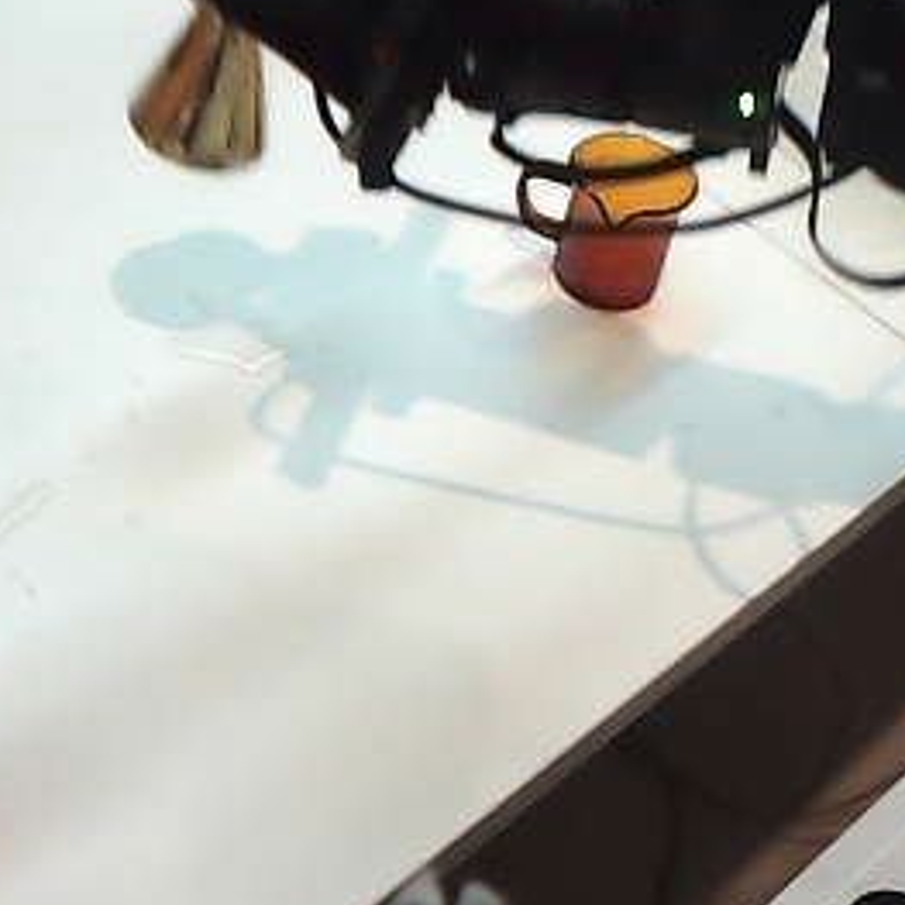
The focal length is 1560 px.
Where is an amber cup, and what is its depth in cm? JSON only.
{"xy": [614, 235], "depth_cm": 67.5}
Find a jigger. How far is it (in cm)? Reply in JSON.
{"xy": [201, 101], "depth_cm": 54.6}
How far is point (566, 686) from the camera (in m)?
0.560
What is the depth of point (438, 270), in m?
0.704
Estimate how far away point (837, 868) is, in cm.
53.8
